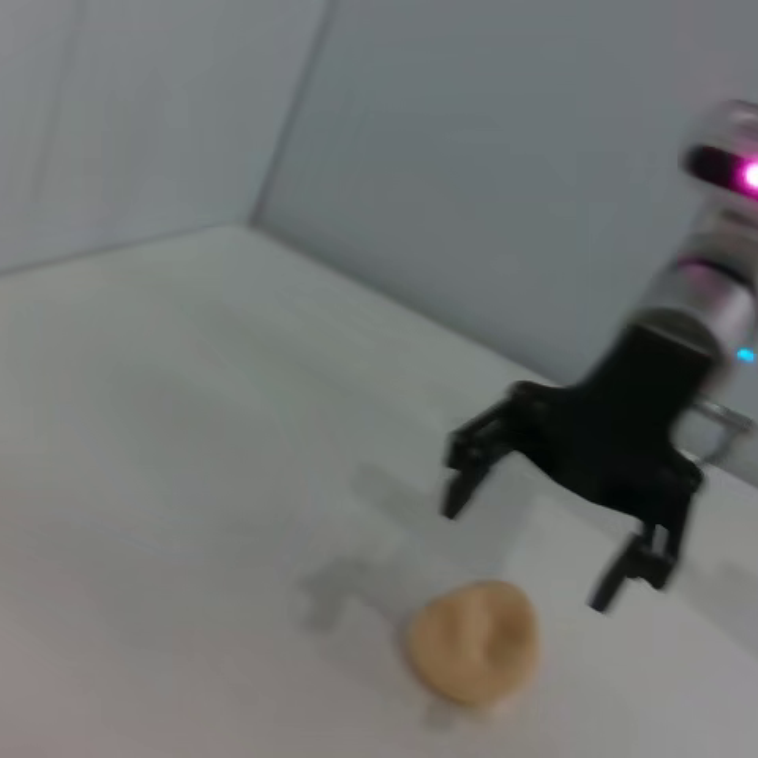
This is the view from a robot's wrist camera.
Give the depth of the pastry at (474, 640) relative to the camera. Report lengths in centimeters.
44.0 centimeters.

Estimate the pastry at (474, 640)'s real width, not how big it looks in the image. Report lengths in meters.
0.063 meters.

